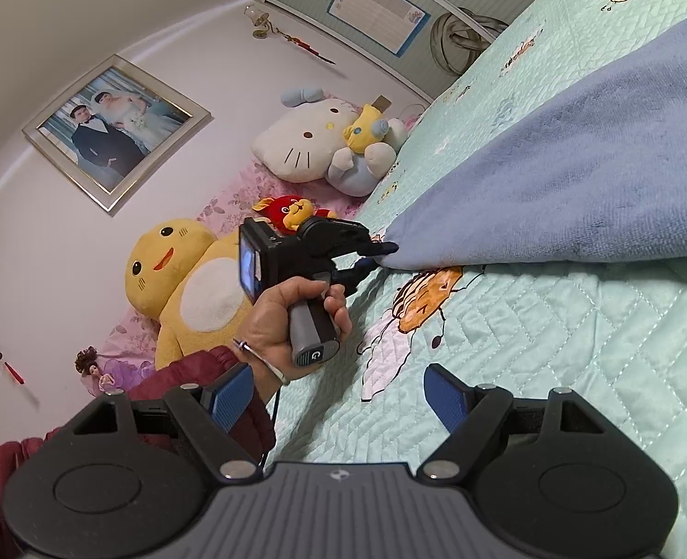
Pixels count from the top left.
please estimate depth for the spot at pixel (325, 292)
About 34.1 centimetres.

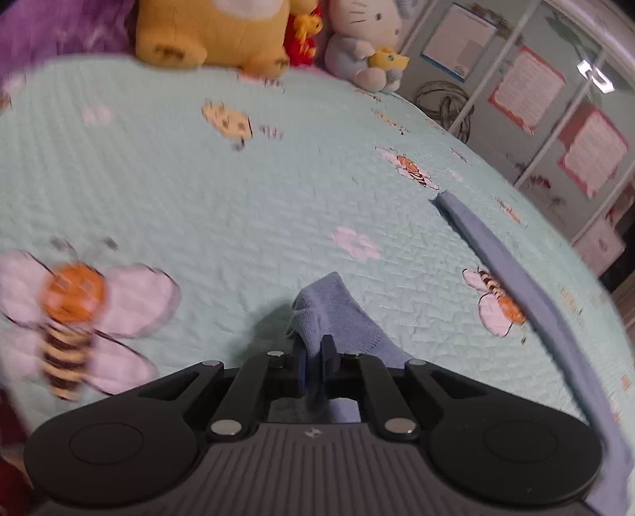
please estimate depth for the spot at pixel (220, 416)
About 6.6 centimetres.

